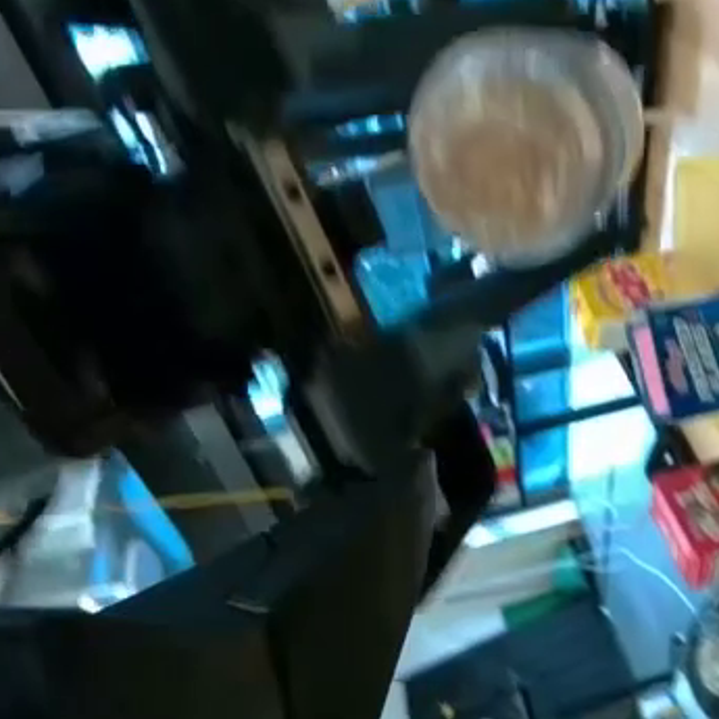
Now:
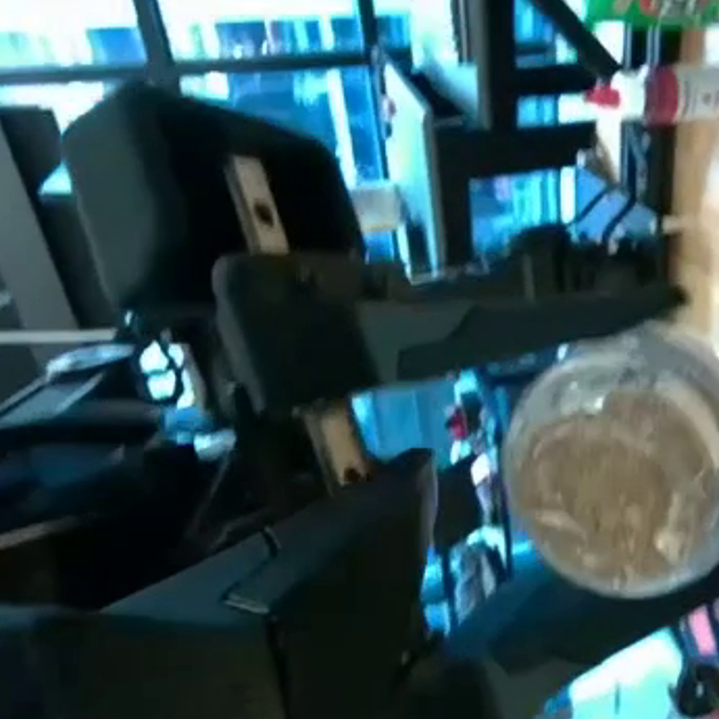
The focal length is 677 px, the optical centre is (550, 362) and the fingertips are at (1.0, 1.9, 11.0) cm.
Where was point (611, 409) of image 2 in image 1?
[489, 93]
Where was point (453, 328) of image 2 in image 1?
[362, 38]
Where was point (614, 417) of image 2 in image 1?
[492, 99]
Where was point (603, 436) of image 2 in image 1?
[484, 117]
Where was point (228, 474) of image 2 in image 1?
[183, 191]
